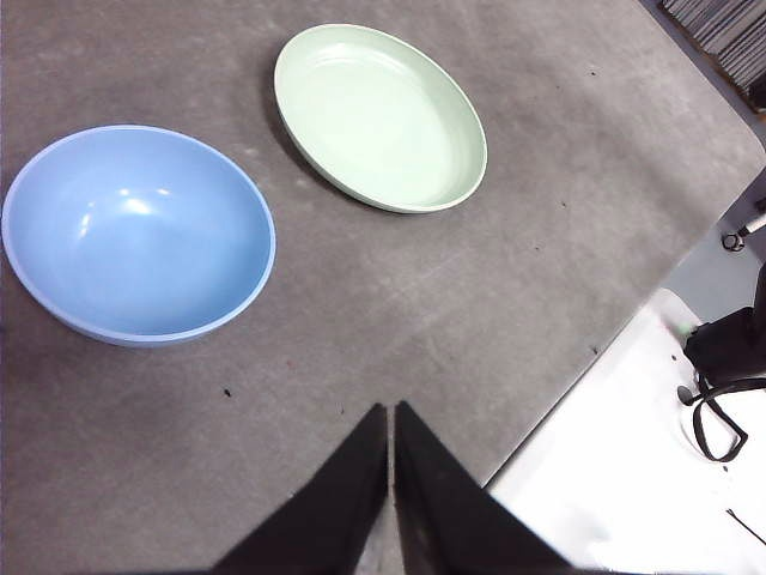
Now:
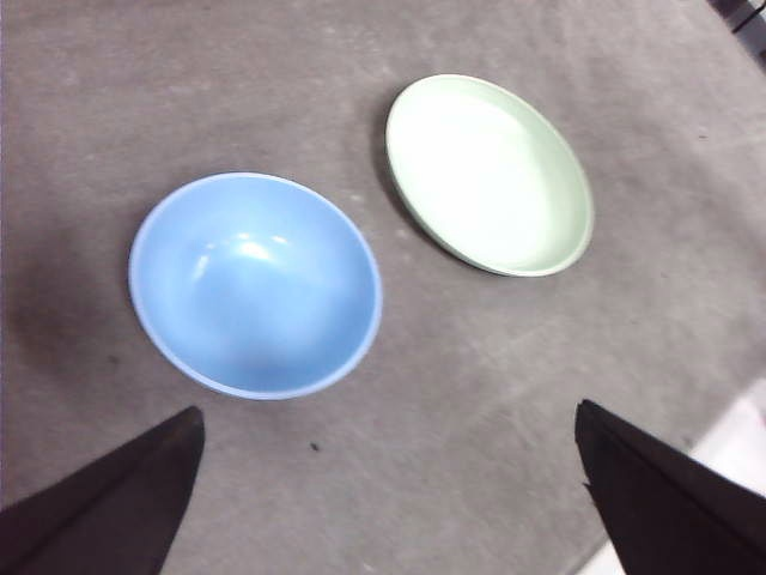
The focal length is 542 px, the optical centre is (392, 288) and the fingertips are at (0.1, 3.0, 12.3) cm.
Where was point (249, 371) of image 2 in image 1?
[146, 322]
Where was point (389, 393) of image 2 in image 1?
[301, 335]
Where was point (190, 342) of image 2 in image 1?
[79, 299]
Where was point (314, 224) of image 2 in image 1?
[197, 172]
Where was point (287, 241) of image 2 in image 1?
[171, 193]
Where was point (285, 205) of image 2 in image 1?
[164, 155]
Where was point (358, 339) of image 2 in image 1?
[255, 280]
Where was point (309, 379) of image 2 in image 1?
[208, 319]
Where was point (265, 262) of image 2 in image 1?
[151, 218]
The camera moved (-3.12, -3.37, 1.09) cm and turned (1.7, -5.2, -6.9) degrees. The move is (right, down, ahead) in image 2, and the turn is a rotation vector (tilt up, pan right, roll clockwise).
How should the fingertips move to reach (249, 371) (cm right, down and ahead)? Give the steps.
Match in image 1: (146, 322)
Lens distortion: small
Corrected for the turn = (146, 322) rotated by (-1.7, 5.2, 6.9) degrees = (200, 311)
Parallax in y = 311 - 371 = -60 px
Pixels from centre = 311 - 288 = 23 px
Depth = (focal length · move down - pixels from centre · move ahead) / parallax = (542 · (-3.37) - 23 · 1.09) / (-60) = (-1826.54 - 25.07) / (-60) = -1851.61 / (-60) = 30.9 cm
Right of the camera = (x - centre x) · depth / focal length = (249 - 392) · 30.9 / 542 = -8.2 cm
Down from the camera = (y - centre y) · depth / focal length = (371 - 288) · 30.9 / 542 = 4.7 cm
From the fingertips = (right, down, depth) - fingertips = (-8.2, 4.7, 30.9) - (0.1, 3.0, 12.3) = (-8.3, 1.7, 18.6) cm
Is that point where the fingertips would close? no
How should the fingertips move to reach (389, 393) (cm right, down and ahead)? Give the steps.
Match in image 1: (301, 335)
Lens distortion: small
Corrected for the turn = (301, 335) rotated by (-1.7, 5.2, 6.9) degrees = (345, 342)
Parallax in y = 342 - 393 = -51 px
Pixels from centre = 342 - 288 = 54 px
Depth = (focal length · move down - pixels from centre · move ahead) / parallax = (542 · (-3.37) - 54 · 1.09) / (-51) = (-1826.54 - 58.86) / (-51) = -1885.4 / (-51) = 37.0 cm
Right of the camera = (x - centre x) · depth / focal length = (389 - 392) · 37.0 / 542 = -0.2 cm
Down from the camera = (y - centre y) · depth / focal length = (393 - 288) · 37.0 / 542 = 7.2 cm
From the fingertips = (right, down, depth) - fingertips = (-0.2, 7.2, 37.0) - (0.1, 3.0, 12.3) = (-0.3, 4.2, 24.7) cm
Is that point where the fingertips would close? no
